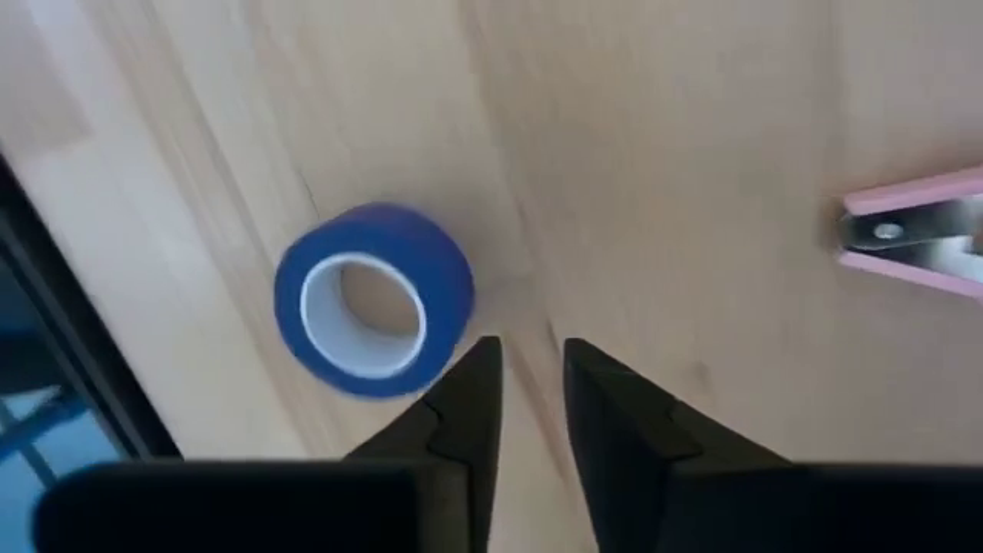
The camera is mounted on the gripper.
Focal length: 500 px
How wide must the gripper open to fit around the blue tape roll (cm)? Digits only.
6.0
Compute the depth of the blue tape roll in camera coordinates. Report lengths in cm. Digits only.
16.6
